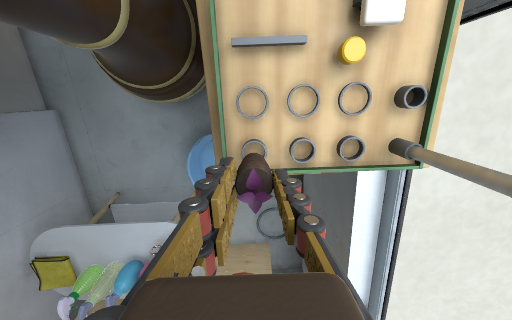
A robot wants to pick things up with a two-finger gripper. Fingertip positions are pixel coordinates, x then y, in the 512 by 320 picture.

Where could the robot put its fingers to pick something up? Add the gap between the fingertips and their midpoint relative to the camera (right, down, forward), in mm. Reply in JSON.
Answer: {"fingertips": [[268, 56], [269, 28]], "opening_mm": 31, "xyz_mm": [16, -144, 250]}

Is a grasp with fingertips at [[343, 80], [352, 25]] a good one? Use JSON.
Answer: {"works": false, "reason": "blocked"}

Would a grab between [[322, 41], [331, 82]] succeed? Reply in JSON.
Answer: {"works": false, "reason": "misses"}

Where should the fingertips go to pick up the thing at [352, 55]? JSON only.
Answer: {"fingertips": [[341, 32], [352, 73]]}

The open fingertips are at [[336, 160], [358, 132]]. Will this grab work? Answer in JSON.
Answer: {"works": true}

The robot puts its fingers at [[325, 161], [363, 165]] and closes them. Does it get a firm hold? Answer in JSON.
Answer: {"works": false, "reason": "slips"}

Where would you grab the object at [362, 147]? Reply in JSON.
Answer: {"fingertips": [[331, 142], [368, 148]]}

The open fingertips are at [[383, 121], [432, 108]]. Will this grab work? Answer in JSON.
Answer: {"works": false, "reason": "slips"}

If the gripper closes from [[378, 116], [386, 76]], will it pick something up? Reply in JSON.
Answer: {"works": false, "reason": "misses"}

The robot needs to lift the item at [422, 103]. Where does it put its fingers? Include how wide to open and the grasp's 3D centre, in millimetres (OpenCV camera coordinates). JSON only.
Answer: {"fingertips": [[402, 116], [411, 76]], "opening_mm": 51, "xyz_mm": [198, -83, 269]}

